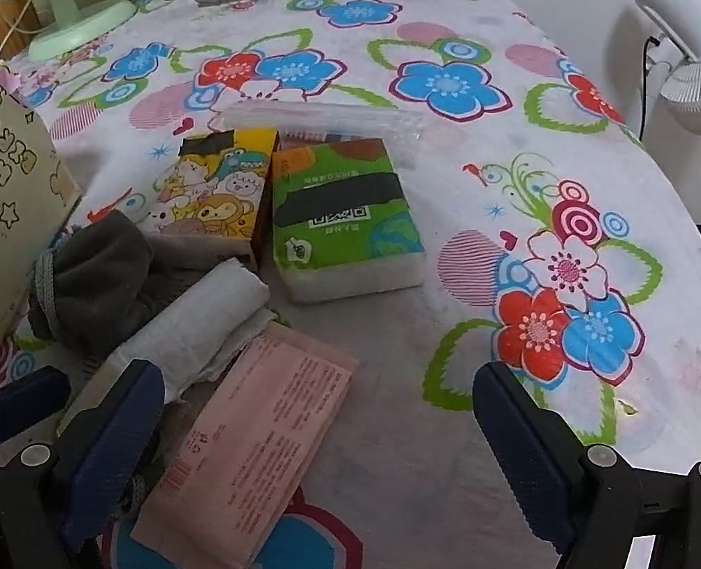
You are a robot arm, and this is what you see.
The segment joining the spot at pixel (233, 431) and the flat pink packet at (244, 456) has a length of 0.9 cm.
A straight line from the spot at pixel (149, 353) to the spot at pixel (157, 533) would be 6.2 cm long.
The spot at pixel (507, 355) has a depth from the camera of 15.1 cm.
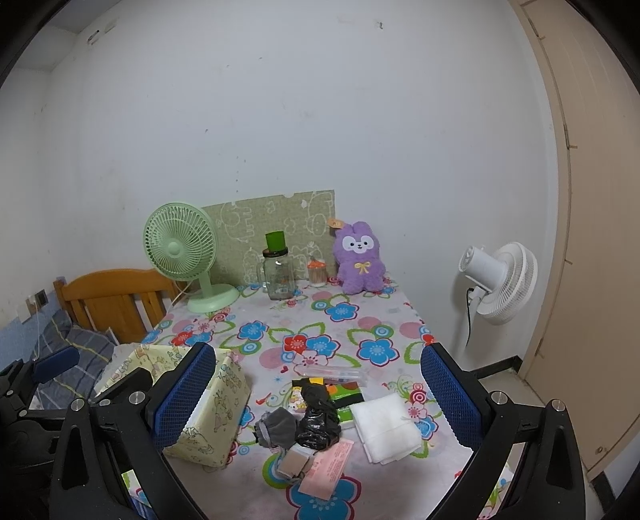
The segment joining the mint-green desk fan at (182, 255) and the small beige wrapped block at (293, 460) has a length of 52.1 cm.
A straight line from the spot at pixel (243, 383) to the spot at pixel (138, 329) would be 86.0 cm long.
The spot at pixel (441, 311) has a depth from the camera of 89.2 cm.
